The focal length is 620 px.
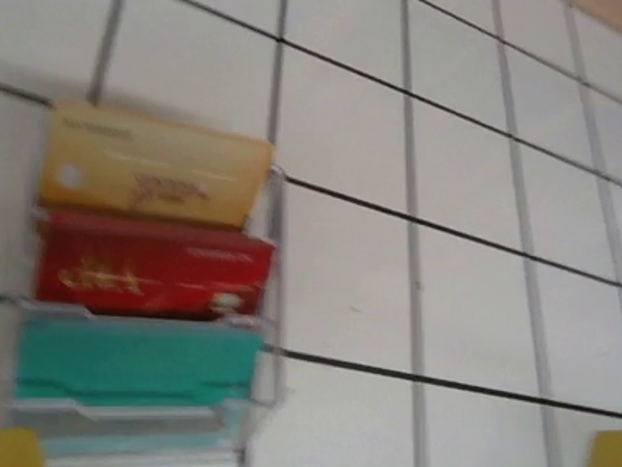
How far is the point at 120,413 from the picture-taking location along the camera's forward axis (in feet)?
0.734

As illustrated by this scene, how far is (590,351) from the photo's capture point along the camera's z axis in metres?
0.419

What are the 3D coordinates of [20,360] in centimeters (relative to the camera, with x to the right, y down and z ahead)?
(-10.0, 4.4, 20.9)

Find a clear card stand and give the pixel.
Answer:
(146, 280)

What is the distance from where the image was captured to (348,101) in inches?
15.60

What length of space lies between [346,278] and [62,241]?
0.166 m

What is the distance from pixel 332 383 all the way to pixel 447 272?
11.4 centimetres

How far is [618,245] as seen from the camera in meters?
0.483

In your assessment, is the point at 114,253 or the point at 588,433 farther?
the point at 588,433

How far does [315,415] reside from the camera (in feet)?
0.989

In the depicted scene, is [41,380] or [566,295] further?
[566,295]

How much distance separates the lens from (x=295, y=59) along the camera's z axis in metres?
0.388

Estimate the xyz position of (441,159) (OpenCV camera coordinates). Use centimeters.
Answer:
(8.9, -5.1, 42.0)

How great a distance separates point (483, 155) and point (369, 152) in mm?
102

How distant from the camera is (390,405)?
0.324 meters

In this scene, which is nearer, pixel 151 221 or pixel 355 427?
pixel 151 221

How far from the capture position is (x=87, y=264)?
224 mm

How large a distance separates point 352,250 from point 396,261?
0.031 metres
